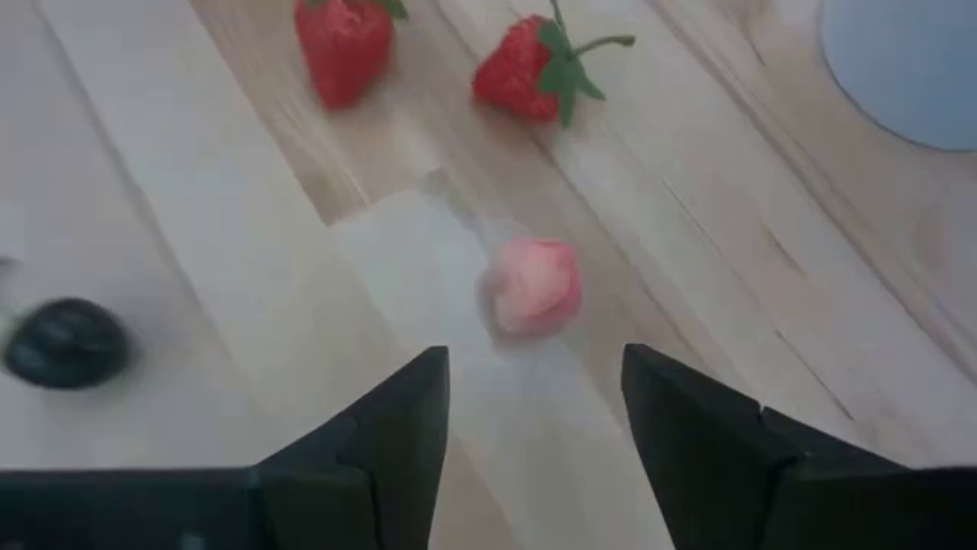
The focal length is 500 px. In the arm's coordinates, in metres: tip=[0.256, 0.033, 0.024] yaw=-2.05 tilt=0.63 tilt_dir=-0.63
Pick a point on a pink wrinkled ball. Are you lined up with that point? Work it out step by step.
Pink wrinkled ball: pixel (535, 274)
Where the gripper would land if lowered straight down: (507, 377)
Gap right in the picture ~ 0.005 m
Gap up in the picture ~ 0.027 m
Picture right, in the arm's axes = (cos(yaw), sin(yaw)) = (cos(-2.05), sin(-2.05)) = (-0.461, -0.887)
Picture up, in the arm's axes = (-sin(yaw), cos(yaw)) = (0.887, -0.461)
Move = gap right * picture right + gap up * picture up = 0.005 * (-0.461, -0.887) + 0.027 * (0.887, -0.461) = (0.022, -0.017) m
Goal = tip + move = (0.256, 0.033) + (0.022, -0.017) = (0.278, 0.016) m
Length of the move = sqrt(0.022**2 + (-0.017)**2) = 0.028 m
Lined up (within 0.02 m)? 0.028 >= 0.02, so no
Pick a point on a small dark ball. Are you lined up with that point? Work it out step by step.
Small dark ball: pixel (66, 352)
Where the gripper would land if lowered straight down: (507, 377)
Gap right in the picture ~ -0.115 m
Gap up in the picture ~ 0.004 m
Picture right, in the arm's axes = (cos(yaw), sin(yaw)) = (cos(-2.05), sin(-2.05)) = (-0.461, -0.887)
Picture up, in the arm's axes = (-sin(yaw), cos(yaw)) = (0.887, -0.461)
Move = gap right * picture right + gap up * picture up = -0.115 * (-0.461, -0.887) + 0.004 * (0.887, -0.461) = (0.057, 0.100) m
Goal = tip + move = (0.256, 0.033) + (0.057, 0.100) = (0.313, 0.133) m
Length of the move = sqrt(0.057**2 + 0.100**2) = 0.115 m
Lined up (within 0.02 m)? 0.115 >= 0.02, so no
